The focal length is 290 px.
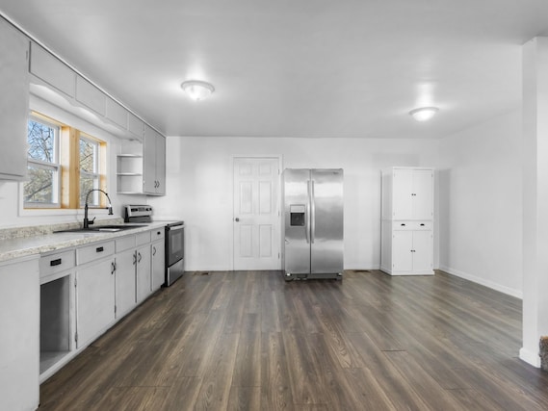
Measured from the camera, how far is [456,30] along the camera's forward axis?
213cm

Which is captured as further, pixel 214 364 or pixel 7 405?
pixel 214 364

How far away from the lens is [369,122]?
4496mm

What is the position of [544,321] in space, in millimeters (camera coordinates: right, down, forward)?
(2031, 868, 2186)

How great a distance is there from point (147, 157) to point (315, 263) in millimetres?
3114

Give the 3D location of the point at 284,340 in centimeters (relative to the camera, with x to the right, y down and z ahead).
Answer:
(9, 119, 253)

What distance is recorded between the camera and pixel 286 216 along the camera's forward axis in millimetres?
4664

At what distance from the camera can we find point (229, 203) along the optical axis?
5246 millimetres

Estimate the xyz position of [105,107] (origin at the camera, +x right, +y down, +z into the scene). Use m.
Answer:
(-1.88, -1.10, 3.17)

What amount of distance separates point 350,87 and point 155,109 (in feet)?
8.14

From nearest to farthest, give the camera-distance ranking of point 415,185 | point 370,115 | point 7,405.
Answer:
1. point 7,405
2. point 370,115
3. point 415,185

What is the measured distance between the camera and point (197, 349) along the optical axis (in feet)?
7.73

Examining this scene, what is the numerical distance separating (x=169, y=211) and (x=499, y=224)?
5240 millimetres

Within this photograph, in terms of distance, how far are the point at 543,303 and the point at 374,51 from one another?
237 centimetres

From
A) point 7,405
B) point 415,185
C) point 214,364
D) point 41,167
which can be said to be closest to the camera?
point 7,405

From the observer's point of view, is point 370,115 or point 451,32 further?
point 370,115

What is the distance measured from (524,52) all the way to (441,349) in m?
2.50

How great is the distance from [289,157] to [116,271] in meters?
3.52

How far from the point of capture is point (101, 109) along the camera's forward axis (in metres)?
3.09

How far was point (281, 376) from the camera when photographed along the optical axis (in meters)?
1.99

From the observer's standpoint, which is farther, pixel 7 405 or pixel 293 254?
pixel 293 254

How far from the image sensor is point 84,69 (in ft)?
8.68

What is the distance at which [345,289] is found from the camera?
4153 mm
